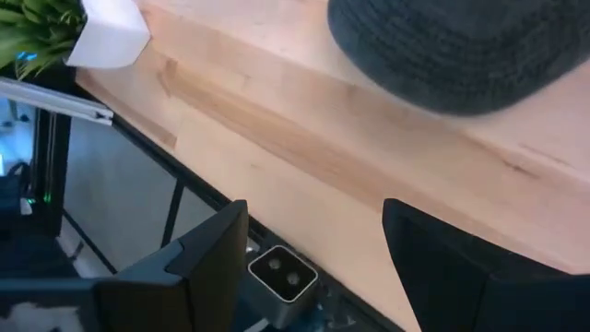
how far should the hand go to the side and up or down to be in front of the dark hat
Right: 9.2 cm; up: 5.3 cm

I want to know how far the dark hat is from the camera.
Approx. 14.8 cm

